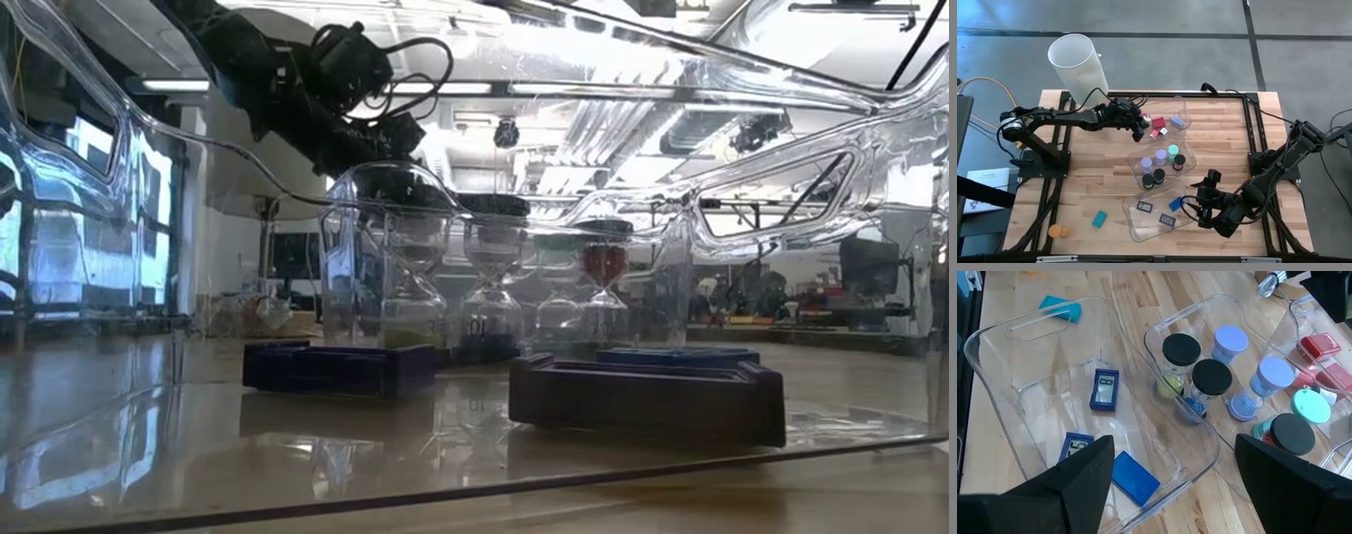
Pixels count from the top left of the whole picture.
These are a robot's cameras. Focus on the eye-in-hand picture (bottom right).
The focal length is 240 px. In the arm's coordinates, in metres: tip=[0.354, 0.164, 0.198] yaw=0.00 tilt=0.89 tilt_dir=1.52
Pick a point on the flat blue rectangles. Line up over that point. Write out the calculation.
Flat blue rectangles: at (1104, 390)
Going straight down, the gripper lands at: (1155, 504)
Offset right in the picture ≈ -0.075 m
Offset up in the picture ≈ 0.149 m
Picture right, in the arm's axes = (cos(yaw), sin(yaw)) = (cos(0.00), sin(0.00)) = (1.000, 0.000)
Picture up, in the arm's axes = (-sin(yaw), cos(yaw)) = (0.000, 1.000)
Move = offset right × picture right + offset up × picture up = -0.075 × (1.000, 0.000) + 0.149 × (0.000, 1.000) = (-0.075, 0.149) m
Target = tip + move = (0.354, 0.164) + (-0.075, 0.149) = (0.279, 0.313) m
Length of the move = √((-0.075)² + 0.149²) = 0.167 m
Lined up before the move (within 0.02 m)? 0.167 ≥ 0.02, so no
